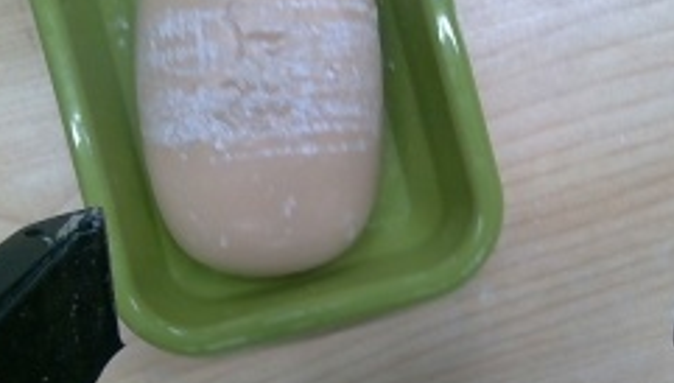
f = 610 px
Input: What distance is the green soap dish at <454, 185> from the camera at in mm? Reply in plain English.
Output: About 147 millimetres from the camera.
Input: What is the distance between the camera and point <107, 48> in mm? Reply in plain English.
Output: Roughly 160 millimetres.
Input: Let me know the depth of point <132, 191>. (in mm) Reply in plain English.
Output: I'd estimate 152 millimetres.
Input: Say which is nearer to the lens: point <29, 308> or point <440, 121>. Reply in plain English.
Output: Should be point <29, 308>.
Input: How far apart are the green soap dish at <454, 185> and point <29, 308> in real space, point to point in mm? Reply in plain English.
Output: 102 millimetres
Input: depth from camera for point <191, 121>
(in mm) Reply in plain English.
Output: 136 millimetres, roughly.
